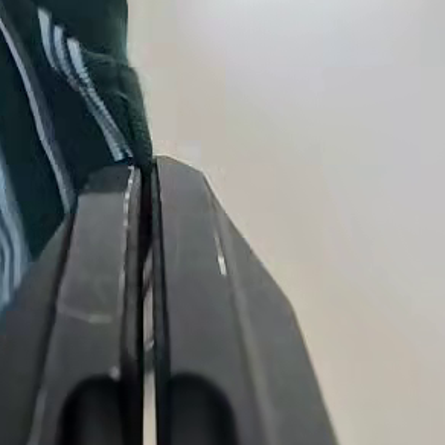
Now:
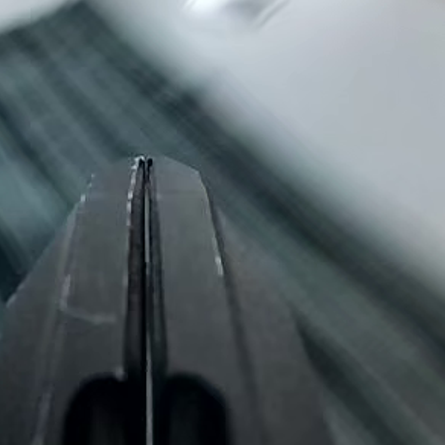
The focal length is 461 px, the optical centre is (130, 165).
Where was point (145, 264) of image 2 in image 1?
on the gripper
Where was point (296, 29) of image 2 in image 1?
out of view
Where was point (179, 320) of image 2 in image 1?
on the gripper
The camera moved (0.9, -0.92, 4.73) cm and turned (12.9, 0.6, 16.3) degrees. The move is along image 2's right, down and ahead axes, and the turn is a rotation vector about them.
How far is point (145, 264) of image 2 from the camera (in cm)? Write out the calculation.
Same point in image 1: it moves with the camera, so can't triangulate
Estimated depth ~ 6.6 cm
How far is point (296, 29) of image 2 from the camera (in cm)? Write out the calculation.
Same point in image 1: out of view, so can't triangulate
Estimated depth ~ 28.0 cm
